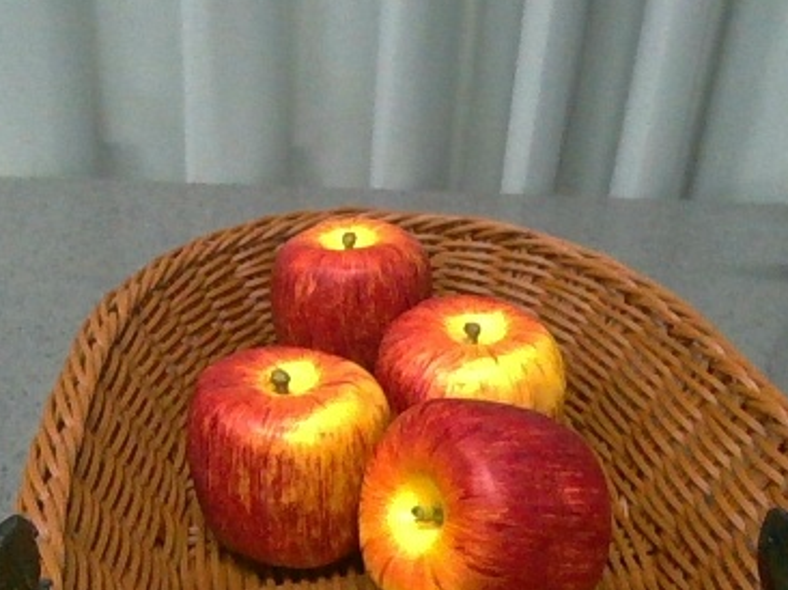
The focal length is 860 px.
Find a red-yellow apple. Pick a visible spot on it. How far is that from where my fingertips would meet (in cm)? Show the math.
Where the fingertips would meet: pixel (380, 525), depth ≈ 10.2 cm
Red-yellow apple: pixel (485, 504), depth ≈ 22.0 cm
Ahead = object depth - fingertip depth = 22.0 - 10.2 = 11.8 cm
Right of the fingertips ≈ 3.7 cm
Down from the fingertips ≈ 2.0 cm
Distance = √(ahead² + right² + down²) = √(11.8² + 3.7² + 2.0²) = 12.5 cm
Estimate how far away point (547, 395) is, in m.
0.293
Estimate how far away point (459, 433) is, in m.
0.233
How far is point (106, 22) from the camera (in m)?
0.646
